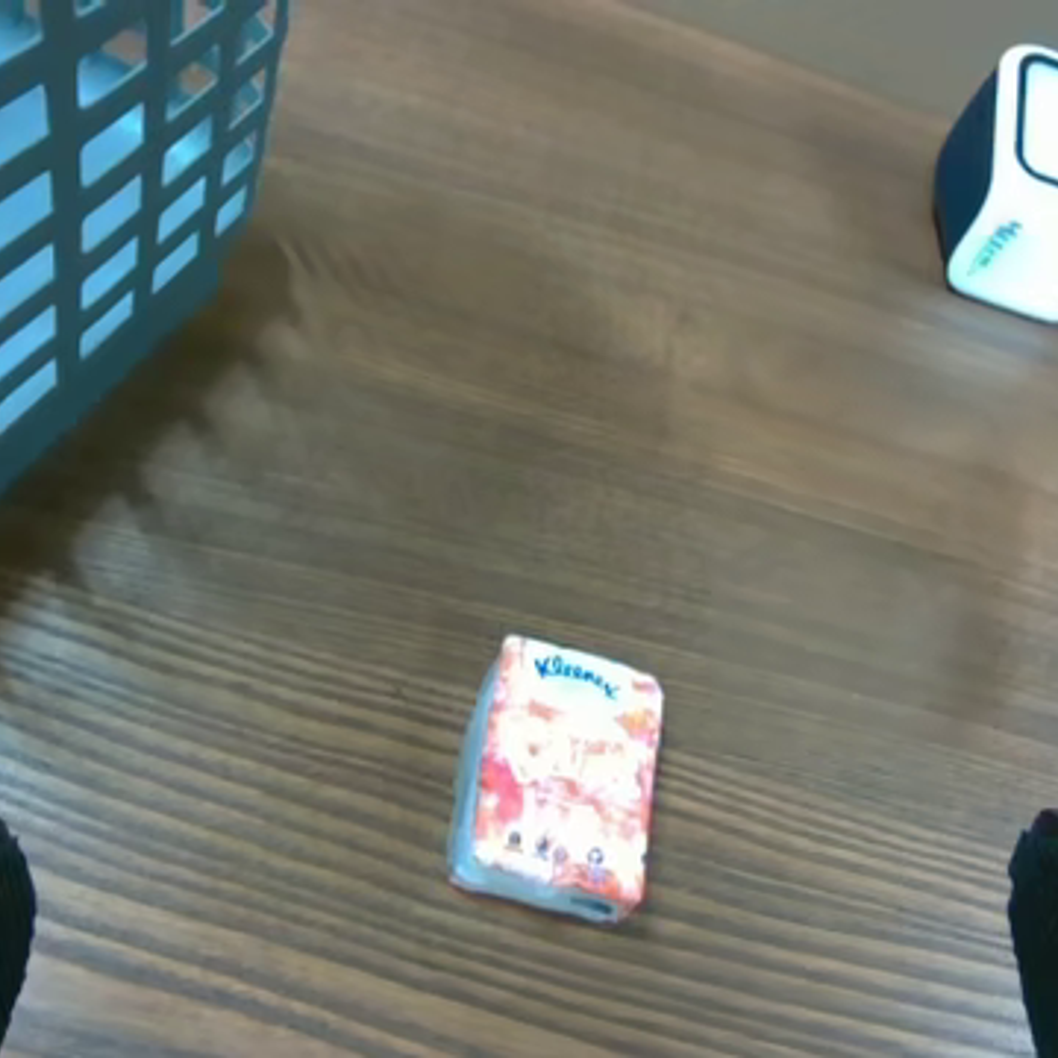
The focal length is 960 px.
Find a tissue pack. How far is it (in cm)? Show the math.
Location: (562, 771)
Edge pixels: (542, 910), (571, 650)
Span in pixels = √((571 - 542)² + (910 - 650)²) = 262 px
Real span ≈ 7.6 cm
Depth = focal length · real span / span in pixels = 960 · 7.6 / 262 = 27.8 cm
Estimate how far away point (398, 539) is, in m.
0.337
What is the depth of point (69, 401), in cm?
30.4
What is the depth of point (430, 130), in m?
0.472
